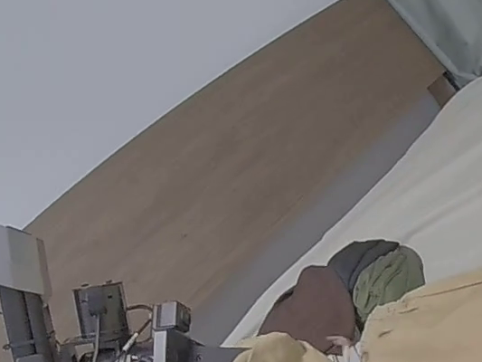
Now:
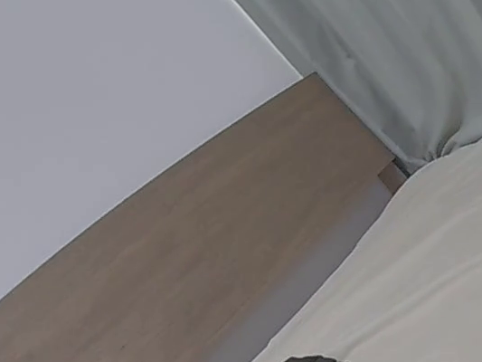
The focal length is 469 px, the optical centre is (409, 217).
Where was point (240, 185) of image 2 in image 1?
[297, 88]
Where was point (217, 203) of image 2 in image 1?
[276, 104]
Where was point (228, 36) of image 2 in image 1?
out of view
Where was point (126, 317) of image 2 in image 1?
[188, 208]
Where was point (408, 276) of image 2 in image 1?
[464, 174]
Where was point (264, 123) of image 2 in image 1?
[321, 30]
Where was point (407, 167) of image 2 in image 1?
[457, 81]
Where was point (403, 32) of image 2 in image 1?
out of view
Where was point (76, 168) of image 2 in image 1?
[140, 68]
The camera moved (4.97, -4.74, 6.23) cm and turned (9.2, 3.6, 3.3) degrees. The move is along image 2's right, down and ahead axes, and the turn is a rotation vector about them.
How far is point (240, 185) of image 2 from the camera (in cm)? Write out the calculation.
Match in image 1: (297, 88)
Lens distortion: too large to triangulate
Depth ≈ 121.5 cm
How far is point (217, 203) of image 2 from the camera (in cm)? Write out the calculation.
Match in image 1: (276, 104)
Lens distortion: too large to triangulate
Depth ≈ 115.9 cm
